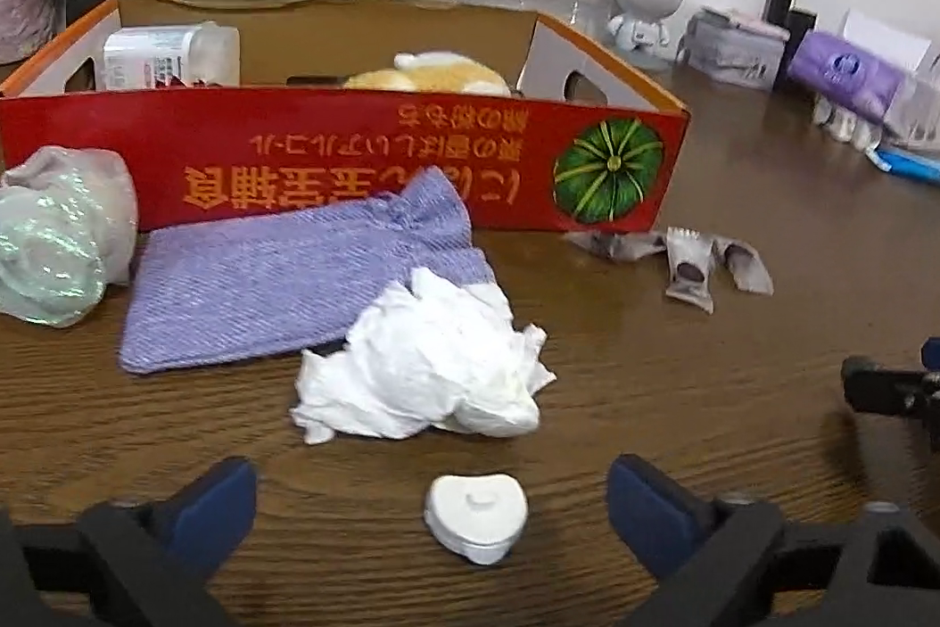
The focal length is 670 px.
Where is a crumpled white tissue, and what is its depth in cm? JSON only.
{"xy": [427, 369], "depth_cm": 19.5}
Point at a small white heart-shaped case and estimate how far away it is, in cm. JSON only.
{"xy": [475, 516], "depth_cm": 17.7}
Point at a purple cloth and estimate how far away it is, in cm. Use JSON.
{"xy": [294, 275], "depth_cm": 24.1}
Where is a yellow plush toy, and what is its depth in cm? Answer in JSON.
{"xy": [437, 72], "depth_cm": 34.3}
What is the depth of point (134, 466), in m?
0.185
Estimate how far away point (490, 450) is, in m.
0.210
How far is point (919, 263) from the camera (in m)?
0.386
